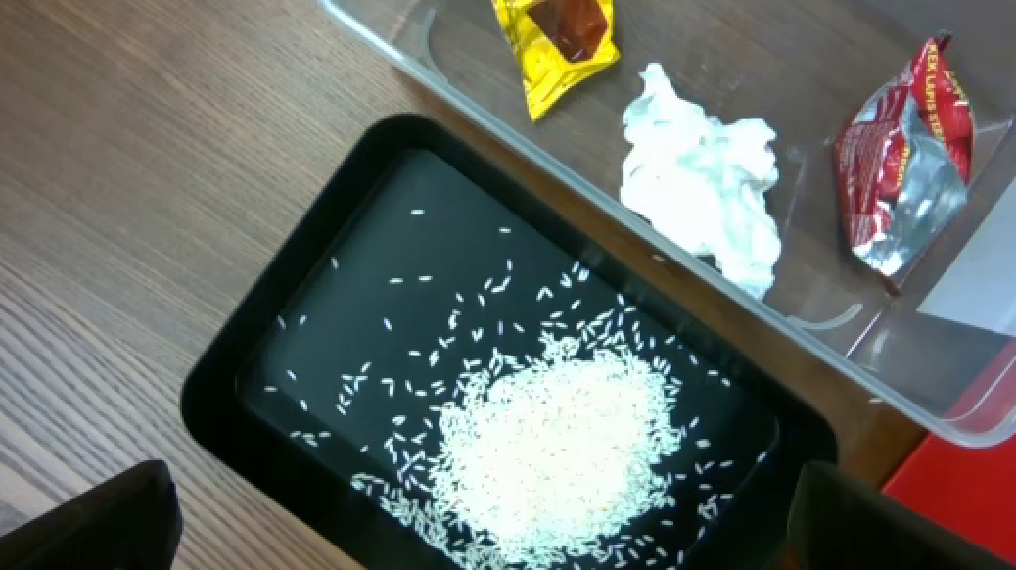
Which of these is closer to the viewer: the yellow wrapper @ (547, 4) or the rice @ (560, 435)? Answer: The yellow wrapper
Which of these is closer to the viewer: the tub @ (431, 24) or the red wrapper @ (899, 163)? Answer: The red wrapper
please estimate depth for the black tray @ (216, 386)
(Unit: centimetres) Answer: 32.9 centimetres
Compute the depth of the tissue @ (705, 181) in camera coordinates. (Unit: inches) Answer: 11.5 inches
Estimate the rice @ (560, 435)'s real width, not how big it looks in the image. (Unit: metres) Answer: 0.132 metres
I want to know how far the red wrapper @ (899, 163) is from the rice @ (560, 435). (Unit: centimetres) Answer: 20.4 centimetres
